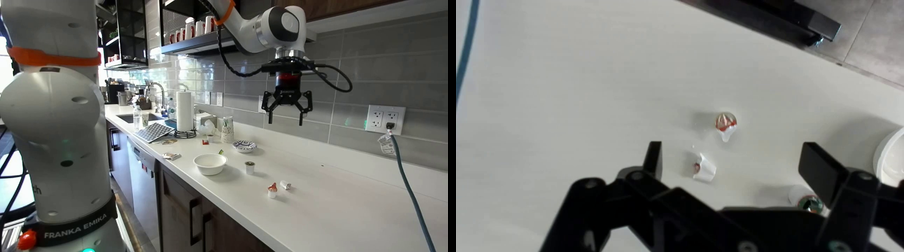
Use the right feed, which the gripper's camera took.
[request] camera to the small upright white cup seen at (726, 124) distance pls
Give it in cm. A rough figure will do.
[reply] ~39 centimeters
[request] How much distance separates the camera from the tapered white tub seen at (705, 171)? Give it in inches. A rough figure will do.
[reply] ~17 inches
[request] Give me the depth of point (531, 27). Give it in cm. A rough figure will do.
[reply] ~42 centimeters
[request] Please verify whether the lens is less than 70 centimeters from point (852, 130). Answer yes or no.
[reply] Yes
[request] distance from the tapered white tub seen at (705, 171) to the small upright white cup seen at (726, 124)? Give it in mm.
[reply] ~86 millimeters
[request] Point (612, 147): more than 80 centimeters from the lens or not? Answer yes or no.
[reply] No
